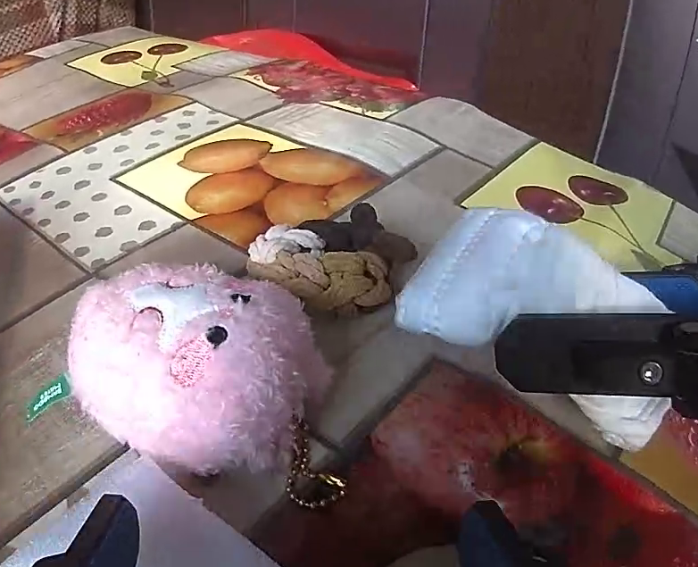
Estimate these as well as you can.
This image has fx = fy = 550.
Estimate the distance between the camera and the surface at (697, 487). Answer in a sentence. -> I'd estimate 0.155 metres.
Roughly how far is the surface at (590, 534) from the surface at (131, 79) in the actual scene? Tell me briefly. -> Best guess: 0.455 metres.
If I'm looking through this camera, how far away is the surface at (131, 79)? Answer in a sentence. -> The camera is 0.423 metres from the surface at (131, 79).
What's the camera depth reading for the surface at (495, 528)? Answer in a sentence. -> It's 0.095 metres away.
